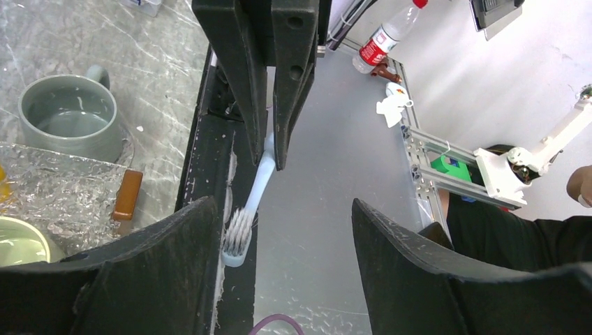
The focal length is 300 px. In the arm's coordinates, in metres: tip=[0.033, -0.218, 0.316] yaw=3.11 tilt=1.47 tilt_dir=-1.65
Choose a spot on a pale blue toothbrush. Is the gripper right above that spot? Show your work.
Pale blue toothbrush: at (257, 183)
Going straight down, the gripper lands at: (181, 299)
Error right in the image ≈ -0.004 m
Error up in the image ≈ 0.026 m
Image right, in the arm's axes = (cos(yaw), sin(yaw)) = (cos(3.11), sin(3.11)) = (-1.000, 0.032)
Image up, in the arm's axes = (-sin(yaw), cos(yaw)) = (-0.032, -1.000)
Move = error right · image right + error up · image up = -0.004 · (-1.000, 0.032) + 0.026 · (-0.032, -1.000) = (0.003, -0.026) m
Target = tip + move = (0.033, -0.218) + (0.003, -0.026) = (0.036, -0.244) m
Distance to move = √(0.003² + (-0.026)²) = 0.026 m
Lined up (within 0.02 m)? 0.026 ≥ 0.02, so no
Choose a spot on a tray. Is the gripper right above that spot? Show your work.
Tray: at (63, 195)
Going straight down, the gripper lands at: (181, 299)
Error right in the image ≈ -0.164 m
Error up in the image ≈ 0.103 m
Image right, in the arm's axes = (cos(yaw), sin(yaw)) = (cos(3.11), sin(3.11)) = (-1.000, 0.032)
Image up, in the arm's axes = (-sin(yaw), cos(yaw)) = (-0.032, -1.000)
Move = error right · image right + error up · image up = -0.164 · (-1.000, 0.032) + 0.103 · (-0.032, -1.000) = (0.161, -0.108) m
Target = tip + move = (0.033, -0.218) + (0.161, -0.108) = (0.194, -0.326) m
Distance to move = √(0.161² + (-0.108)²) = 0.194 m
Lined up (within 0.02 m)? 0.194 ≥ 0.02, so no
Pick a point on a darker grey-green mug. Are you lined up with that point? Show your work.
Darker grey-green mug: at (70, 116)
Going straight down, the gripper lands at: (181, 299)
Error right in the image ≈ -0.195 m
Error up in the image ≈ 0.212 m
Image right, in the arm's axes = (cos(yaw), sin(yaw)) = (cos(3.11), sin(3.11)) = (-1.000, 0.032)
Image up, in the arm's axes = (-sin(yaw), cos(yaw)) = (-0.032, -1.000)
Move = error right · image right + error up · image up = -0.195 · (-1.000, 0.032) + 0.212 · (-0.032, -1.000) = (0.188, -0.218) m
Target = tip + move = (0.033, -0.218) + (0.188, -0.218) = (0.221, -0.436) m
Distance to move = √(0.188² + (-0.218)²) = 0.288 m
Lined up (within 0.02 m)? 0.288 ≥ 0.02, so no
